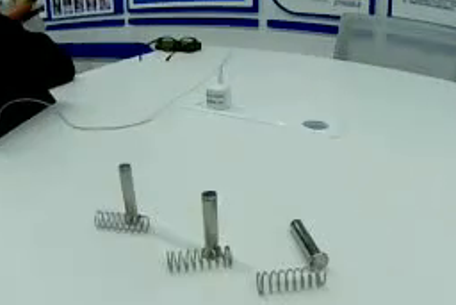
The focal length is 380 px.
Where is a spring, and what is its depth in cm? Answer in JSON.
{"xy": [293, 279], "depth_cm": 27.6}
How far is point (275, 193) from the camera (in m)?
0.391
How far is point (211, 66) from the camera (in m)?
0.962
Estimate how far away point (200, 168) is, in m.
0.445
